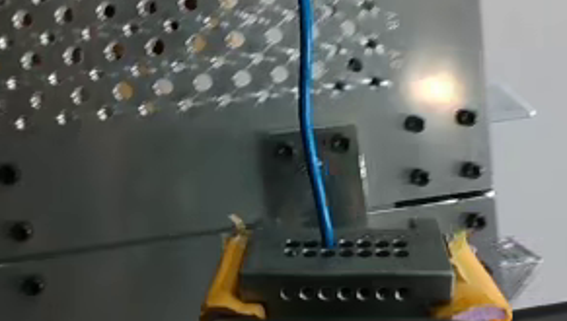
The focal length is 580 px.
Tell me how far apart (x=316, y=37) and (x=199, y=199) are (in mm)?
105

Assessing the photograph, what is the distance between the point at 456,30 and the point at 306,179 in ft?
0.373

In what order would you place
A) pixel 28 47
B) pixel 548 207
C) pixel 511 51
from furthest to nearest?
pixel 548 207
pixel 511 51
pixel 28 47

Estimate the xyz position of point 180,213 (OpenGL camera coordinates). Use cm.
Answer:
(-5.5, -2.8, -31.7)

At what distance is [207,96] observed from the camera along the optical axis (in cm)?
30.9

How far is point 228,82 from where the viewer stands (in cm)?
30.9

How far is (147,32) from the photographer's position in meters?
0.303

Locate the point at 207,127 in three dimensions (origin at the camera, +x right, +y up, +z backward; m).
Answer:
(-0.039, 0.017, -0.312)

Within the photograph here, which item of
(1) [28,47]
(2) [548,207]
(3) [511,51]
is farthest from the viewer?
(2) [548,207]

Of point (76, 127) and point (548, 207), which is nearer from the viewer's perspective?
point (76, 127)

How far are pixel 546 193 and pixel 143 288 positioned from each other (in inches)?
9.74

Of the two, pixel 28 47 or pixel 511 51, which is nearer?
pixel 28 47

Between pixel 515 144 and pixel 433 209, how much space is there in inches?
2.82

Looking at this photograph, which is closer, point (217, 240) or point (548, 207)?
point (217, 240)

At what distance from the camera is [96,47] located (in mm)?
304

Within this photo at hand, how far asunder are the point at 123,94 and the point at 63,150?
0.138 ft

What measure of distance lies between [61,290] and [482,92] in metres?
0.249

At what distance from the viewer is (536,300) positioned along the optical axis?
377 mm

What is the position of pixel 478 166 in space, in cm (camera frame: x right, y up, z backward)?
(10.9, -0.3, -31.9)

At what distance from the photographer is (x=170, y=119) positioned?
0.310 m

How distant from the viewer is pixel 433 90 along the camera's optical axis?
0.314 meters

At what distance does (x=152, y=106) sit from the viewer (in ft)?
1.013

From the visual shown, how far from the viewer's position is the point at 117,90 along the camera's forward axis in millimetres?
307
